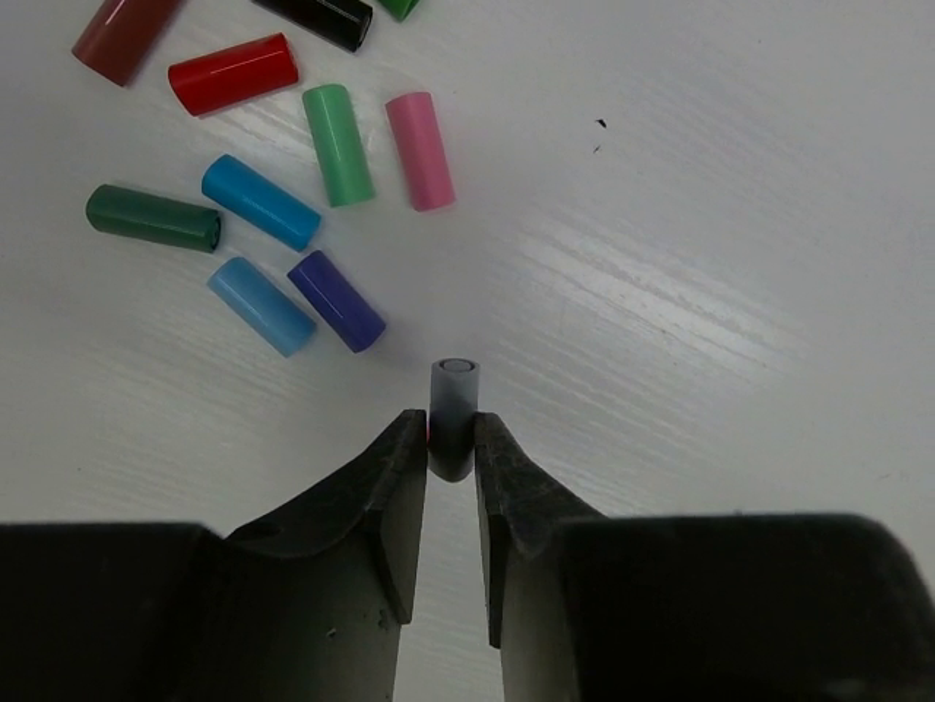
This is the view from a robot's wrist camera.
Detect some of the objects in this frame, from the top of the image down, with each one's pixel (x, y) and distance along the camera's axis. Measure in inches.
brown marker cap: [120, 35]; 5.4 in
red marker cap: [257, 68]; 5.6 in
pink marker cap: [412, 117]; 5.9 in
green marker cap: [335, 133]; 5.8 in
blue marker cap: [230, 183]; 5.9 in
dark green marker cap: [111, 209]; 5.7 in
blue marker cap: [316, 277]; 6.3 in
blue marker cap: [244, 288]; 6.2 in

